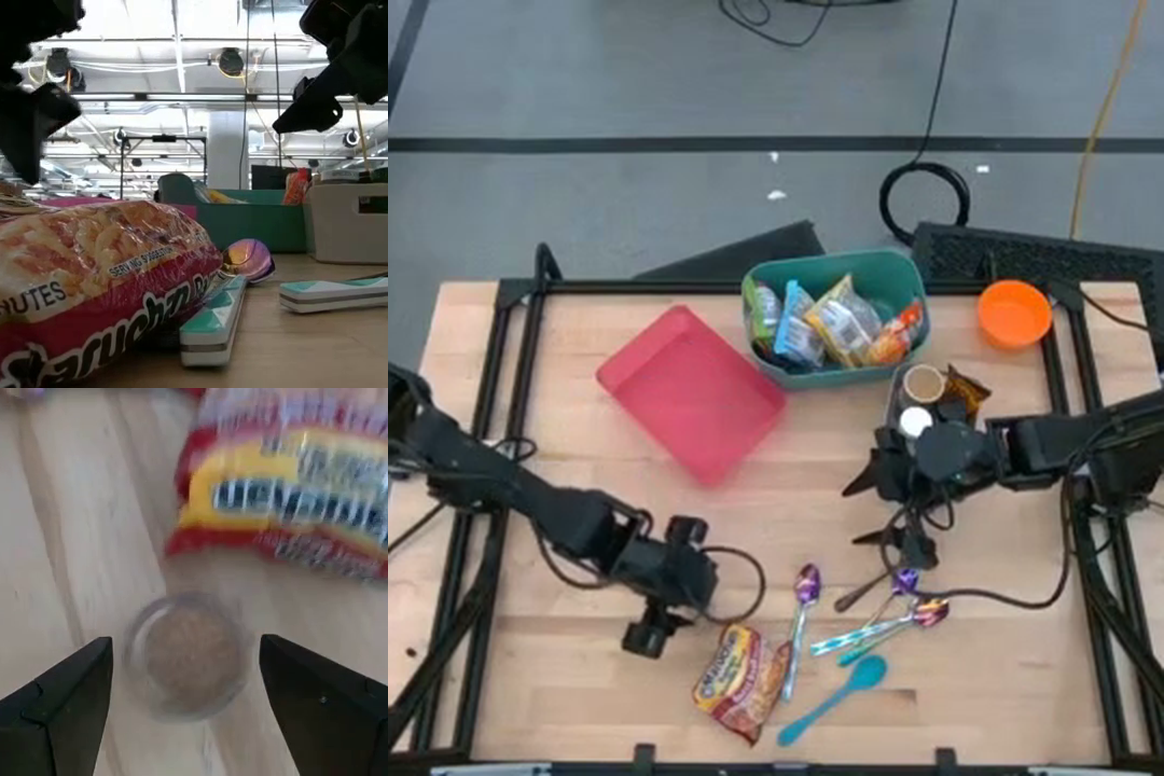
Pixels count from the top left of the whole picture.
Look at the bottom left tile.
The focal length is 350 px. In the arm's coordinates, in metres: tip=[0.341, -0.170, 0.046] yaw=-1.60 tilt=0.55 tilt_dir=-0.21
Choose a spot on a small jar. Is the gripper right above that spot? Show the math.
Small jar: at (189, 650)
Spot straight below the gripper: (162, 649)
Error right in the picture ≈ 0.012 m
Error up in the picture ≈ -0.001 m
Picture right, in the arm's axes = (cos(yaw), sin(yaw)) = (cos(-1.60), sin(-1.60)) = (-0.029, -1.000)
Picture up, in the arm's axes = (-sin(yaw), cos(yaw)) = (1.000, -0.029)
Move = error right × picture right + error up × picture up = 0.012 × (-0.029, -1.000) + (-0.001) × (1.000, -0.029) = (-0.001, -0.012) m
Target = tip + move = (0.341, -0.170) + (-0.001, -0.012) = (0.340, -0.182) m
Distance to move = √((-0.001)² + (-0.012)²) = 0.012 m
Lined up (within 0.02 m)? 0.012 < 0.02, so yes
